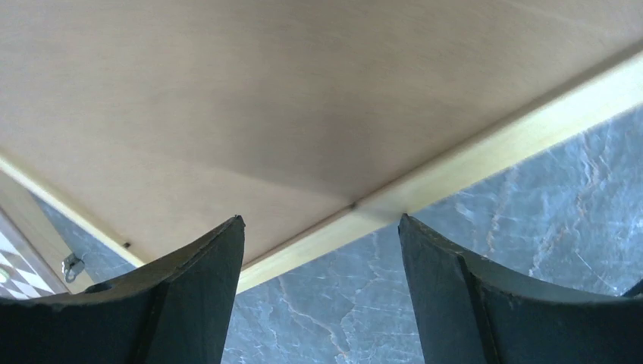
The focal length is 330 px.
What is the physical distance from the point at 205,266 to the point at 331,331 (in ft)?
0.636

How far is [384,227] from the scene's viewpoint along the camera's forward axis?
0.179 meters

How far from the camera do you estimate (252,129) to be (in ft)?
0.523

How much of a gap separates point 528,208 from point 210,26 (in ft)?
0.518

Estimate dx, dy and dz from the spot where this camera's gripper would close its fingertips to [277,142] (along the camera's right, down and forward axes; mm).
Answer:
(-22, -38, 10)

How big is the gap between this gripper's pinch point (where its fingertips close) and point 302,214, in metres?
0.037

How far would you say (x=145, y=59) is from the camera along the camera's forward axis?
154mm

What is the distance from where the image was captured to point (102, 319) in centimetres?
5.4

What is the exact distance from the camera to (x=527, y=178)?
0.138m

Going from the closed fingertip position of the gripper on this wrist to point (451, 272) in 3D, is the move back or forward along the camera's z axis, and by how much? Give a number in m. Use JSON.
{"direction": "back", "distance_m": 0.060}

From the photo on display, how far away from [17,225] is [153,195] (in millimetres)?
161

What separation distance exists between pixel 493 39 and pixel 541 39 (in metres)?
0.014

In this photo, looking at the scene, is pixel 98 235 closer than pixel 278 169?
No

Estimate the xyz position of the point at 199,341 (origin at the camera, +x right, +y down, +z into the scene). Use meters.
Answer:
(-0.037, 0.046, 0.094)

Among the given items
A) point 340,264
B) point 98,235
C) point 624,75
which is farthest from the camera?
point 98,235

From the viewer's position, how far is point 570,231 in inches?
5.76

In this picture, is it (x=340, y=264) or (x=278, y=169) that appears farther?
(x=340, y=264)

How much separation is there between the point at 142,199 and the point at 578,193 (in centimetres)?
24.7

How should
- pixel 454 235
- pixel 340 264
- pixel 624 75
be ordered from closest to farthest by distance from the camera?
pixel 624 75, pixel 454 235, pixel 340 264

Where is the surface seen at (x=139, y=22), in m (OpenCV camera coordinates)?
(-0.083, -0.071, 0.143)

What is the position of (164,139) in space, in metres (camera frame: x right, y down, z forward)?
(-0.090, -0.025, 0.181)

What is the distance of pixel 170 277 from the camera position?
0.081 metres

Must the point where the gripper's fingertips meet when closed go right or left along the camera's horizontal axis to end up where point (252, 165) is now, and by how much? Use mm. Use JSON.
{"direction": "left", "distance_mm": 37}

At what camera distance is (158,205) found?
0.727 feet

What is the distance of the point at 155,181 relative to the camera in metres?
0.207

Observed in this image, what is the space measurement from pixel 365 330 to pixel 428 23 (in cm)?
21.5

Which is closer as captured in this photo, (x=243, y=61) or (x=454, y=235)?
(x=243, y=61)
